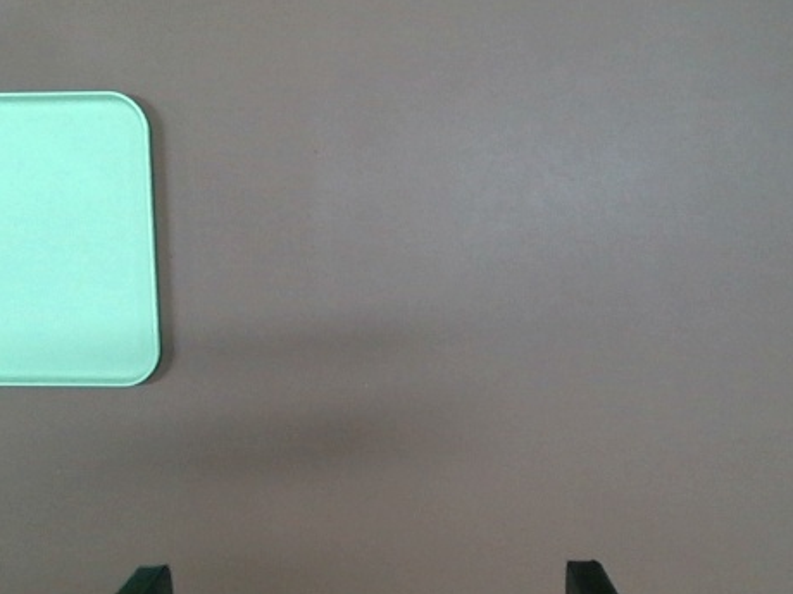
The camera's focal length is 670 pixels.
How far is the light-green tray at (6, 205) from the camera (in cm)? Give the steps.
True size ≈ 26.5 cm
Opposite edges: (8, 95), (8, 383)
Apparent size = 383 - 95 = 288 px
Depth = focal length * true size / apparent size = 670 * 26.5 / 288 = 61.6 cm
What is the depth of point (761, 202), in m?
0.582
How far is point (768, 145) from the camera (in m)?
0.576
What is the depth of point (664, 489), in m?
0.617
